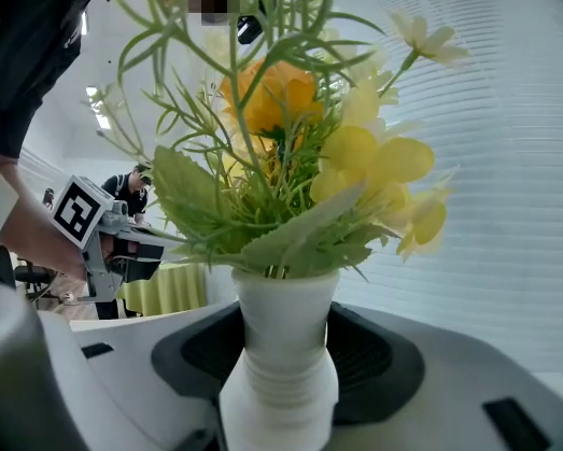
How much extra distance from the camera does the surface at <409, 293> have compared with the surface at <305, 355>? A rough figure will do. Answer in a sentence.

The surface at <409, 293> sits 14 cm further back.

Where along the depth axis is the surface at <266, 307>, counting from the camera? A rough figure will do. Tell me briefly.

Somewhere near 8 cm.

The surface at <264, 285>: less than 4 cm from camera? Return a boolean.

False

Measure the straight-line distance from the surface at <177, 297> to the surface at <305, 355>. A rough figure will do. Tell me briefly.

About 102 cm apart.

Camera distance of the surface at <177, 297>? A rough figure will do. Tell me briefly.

82 cm, roughly.

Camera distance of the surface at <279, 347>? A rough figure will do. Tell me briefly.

8 cm or so.

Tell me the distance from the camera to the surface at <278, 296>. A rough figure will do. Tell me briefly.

Around 8 cm.

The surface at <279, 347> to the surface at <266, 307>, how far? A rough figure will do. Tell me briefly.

Roughly 3 cm.

